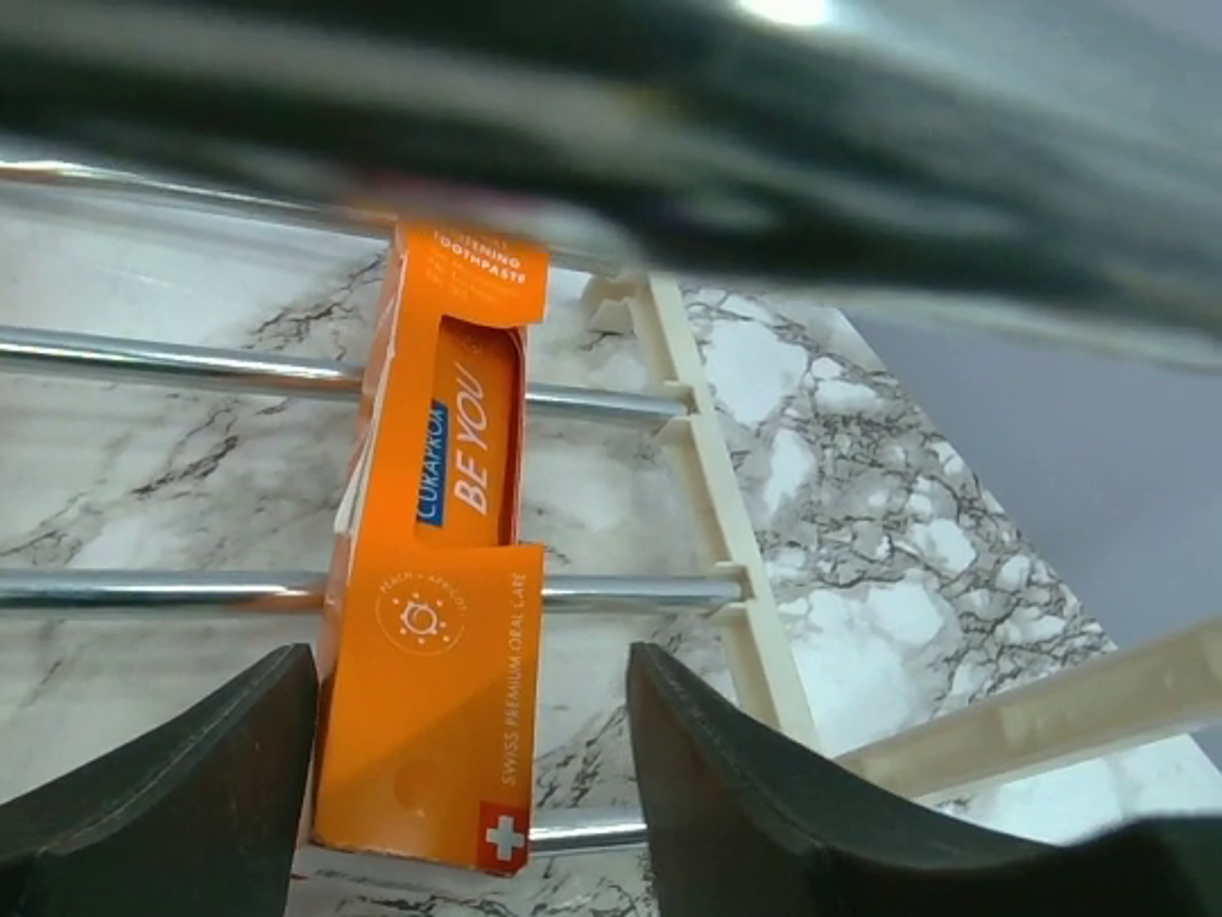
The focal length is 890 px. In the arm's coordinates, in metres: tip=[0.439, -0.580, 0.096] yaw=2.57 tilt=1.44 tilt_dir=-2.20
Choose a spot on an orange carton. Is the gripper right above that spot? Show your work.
Orange carton: at (435, 587)
Spot straight below the gripper: (456, 676)
Error right in the image ≈ -0.005 m
Error up in the image ≈ 0.017 m
Image right, in the arm's axes = (cos(yaw), sin(yaw)) = (cos(2.57), sin(2.57)) = (-0.841, 0.541)
Image up, in the arm's axes = (-sin(yaw), cos(yaw)) = (-0.541, -0.841)
Move = error right × image right + error up × image up = -0.005 × (-0.841, 0.541) + 0.017 × (-0.541, -0.841) = (-0.005, -0.017) m
New position = tip + move = (0.439, -0.580) + (-0.005, -0.017) = (0.434, -0.597) m
Distance to move = √((-0.005)² + (-0.017)²) = 0.018 m
Lined up (within 0.02 m)? 0.018 < 0.02, so yes
